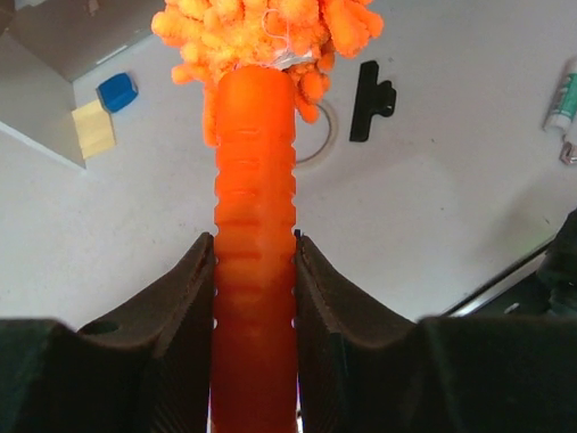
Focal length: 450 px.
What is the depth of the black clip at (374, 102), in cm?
49.6
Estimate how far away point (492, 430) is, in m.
0.03
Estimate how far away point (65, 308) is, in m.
0.54
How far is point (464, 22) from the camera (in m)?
0.50
